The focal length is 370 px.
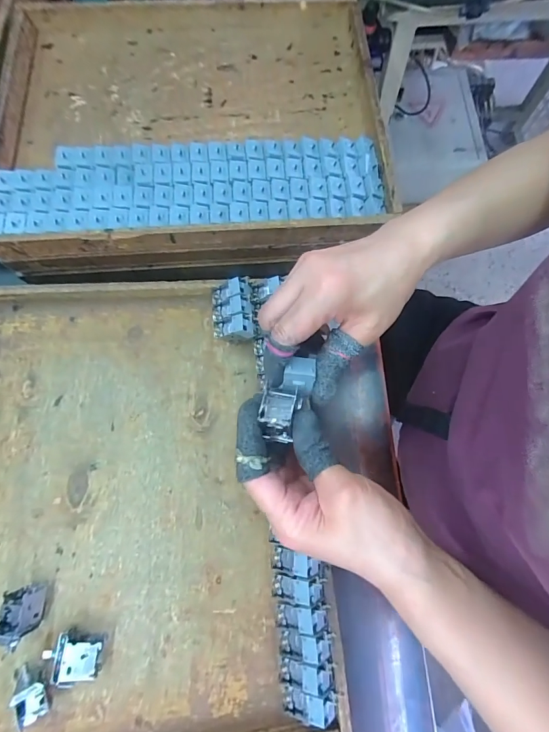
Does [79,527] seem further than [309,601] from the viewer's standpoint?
Yes

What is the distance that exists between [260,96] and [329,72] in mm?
117

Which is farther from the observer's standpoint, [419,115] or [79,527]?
[419,115]

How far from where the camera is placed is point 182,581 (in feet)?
1.373

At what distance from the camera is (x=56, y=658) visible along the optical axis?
0.378 meters

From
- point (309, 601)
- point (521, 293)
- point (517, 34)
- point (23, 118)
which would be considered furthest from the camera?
point (517, 34)

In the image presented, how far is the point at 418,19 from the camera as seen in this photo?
62.6 cm

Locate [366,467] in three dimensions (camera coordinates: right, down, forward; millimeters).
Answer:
(118, 126, 469)

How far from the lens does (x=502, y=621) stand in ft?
0.796

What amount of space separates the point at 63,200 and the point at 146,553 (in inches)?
16.34

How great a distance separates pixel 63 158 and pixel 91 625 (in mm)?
524

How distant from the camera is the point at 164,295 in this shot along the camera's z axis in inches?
19.00

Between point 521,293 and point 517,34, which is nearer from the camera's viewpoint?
point 521,293

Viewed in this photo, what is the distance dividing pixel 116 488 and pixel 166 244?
28.9cm

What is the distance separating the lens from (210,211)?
43.4cm

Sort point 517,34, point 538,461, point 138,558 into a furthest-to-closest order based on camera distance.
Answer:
point 517,34 > point 138,558 > point 538,461

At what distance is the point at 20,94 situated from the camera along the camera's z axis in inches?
19.48

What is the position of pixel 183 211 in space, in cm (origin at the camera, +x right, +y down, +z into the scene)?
(-10.7, -18.6, 43.3)

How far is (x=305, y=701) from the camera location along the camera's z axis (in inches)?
14.30

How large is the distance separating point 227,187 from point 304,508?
1.241ft

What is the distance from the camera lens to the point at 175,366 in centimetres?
47.4

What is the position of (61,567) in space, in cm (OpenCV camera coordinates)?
(-22.1, 20.8, 40.8)
